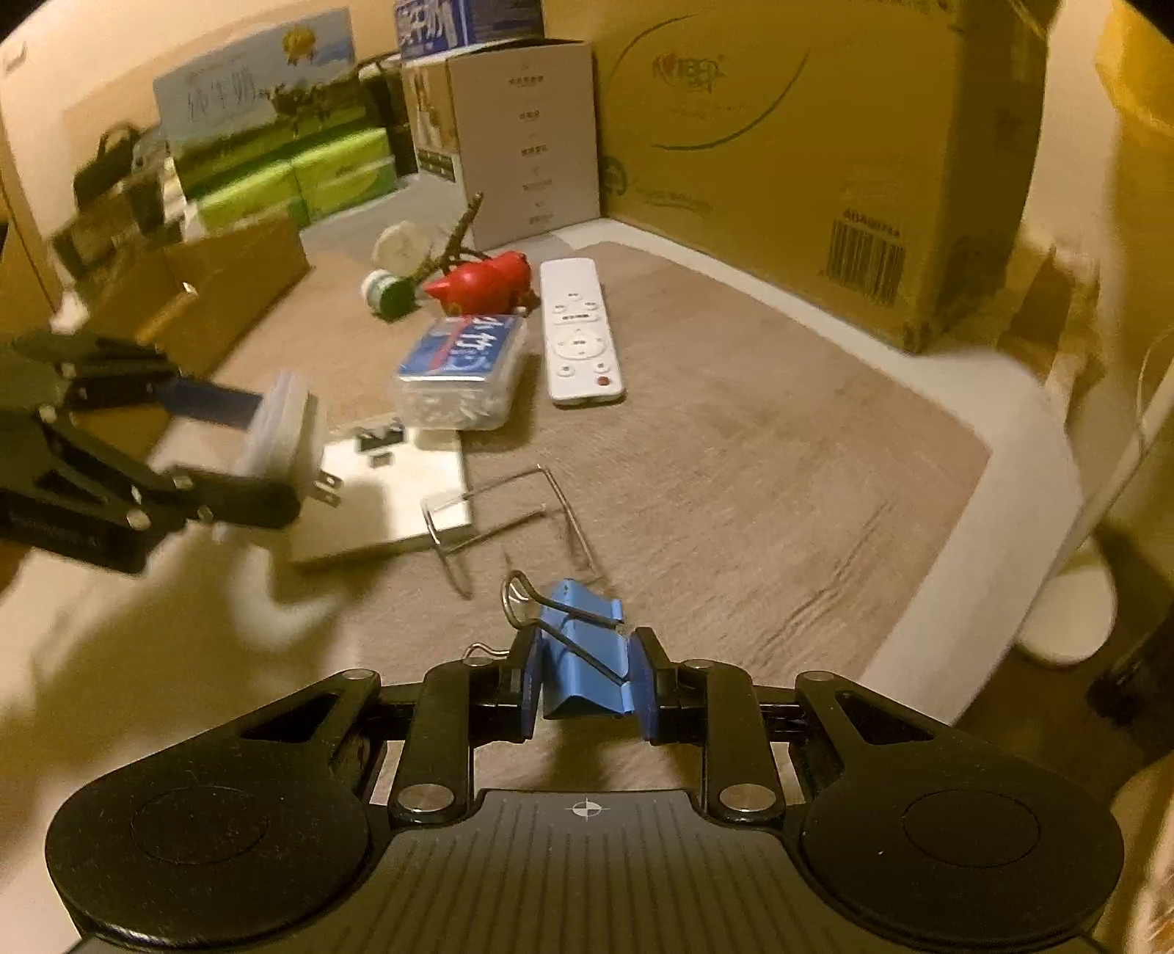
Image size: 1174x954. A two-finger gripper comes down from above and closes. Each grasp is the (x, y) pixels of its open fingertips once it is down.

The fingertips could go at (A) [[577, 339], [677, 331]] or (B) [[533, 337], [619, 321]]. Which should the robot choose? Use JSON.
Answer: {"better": "B", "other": "finger_hits_object"}

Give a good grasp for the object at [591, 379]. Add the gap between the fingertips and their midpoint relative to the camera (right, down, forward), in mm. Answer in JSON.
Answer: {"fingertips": [[533, 329], [617, 322]], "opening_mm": 53, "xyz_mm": [-8, -114, 333]}

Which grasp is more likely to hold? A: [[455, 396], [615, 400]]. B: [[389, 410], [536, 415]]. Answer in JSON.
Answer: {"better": "B", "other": "finger_hits_object"}

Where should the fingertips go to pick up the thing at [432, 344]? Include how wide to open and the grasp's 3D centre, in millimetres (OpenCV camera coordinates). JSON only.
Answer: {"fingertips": [[390, 408], [538, 413]], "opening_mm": 85, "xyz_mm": [-66, -49, 276]}

